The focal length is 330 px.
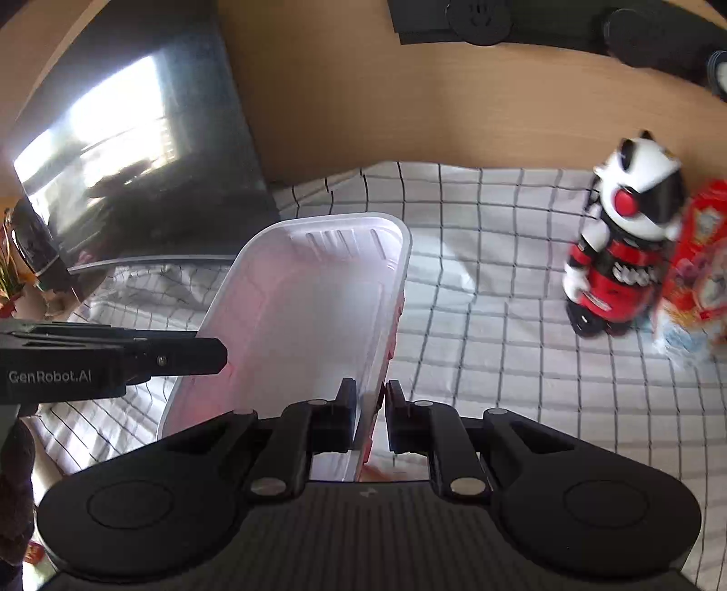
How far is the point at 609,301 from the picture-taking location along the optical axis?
29.0 cm

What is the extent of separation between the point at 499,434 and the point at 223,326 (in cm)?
14.8

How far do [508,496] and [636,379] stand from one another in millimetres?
391

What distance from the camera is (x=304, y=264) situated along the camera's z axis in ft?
0.658

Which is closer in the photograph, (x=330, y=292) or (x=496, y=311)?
(x=330, y=292)

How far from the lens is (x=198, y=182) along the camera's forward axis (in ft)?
1.138

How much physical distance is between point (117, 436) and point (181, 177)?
0.400m

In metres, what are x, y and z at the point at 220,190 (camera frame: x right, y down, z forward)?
(-0.171, -0.130, 0.347)

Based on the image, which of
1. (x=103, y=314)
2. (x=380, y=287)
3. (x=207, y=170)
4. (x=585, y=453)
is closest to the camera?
(x=585, y=453)

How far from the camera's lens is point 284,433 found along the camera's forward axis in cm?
7.7

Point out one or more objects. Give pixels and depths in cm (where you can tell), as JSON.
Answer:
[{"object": "black monitor", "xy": [136, 159], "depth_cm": 34.5}, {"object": "red snack packet", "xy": [700, 264]}, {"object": "checked tablecloth", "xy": [523, 364], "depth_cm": 35.9}, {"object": "white rectangular plastic tray", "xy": [309, 309], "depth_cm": 18.3}]

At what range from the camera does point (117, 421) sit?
0.408 metres

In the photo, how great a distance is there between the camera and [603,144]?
27.8cm

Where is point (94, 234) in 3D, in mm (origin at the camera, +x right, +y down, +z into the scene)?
(-548, -138, 499)

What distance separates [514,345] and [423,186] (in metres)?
0.222

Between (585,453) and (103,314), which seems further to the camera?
(103,314)

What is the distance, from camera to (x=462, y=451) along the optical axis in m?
0.067

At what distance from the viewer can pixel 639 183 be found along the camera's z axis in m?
0.200
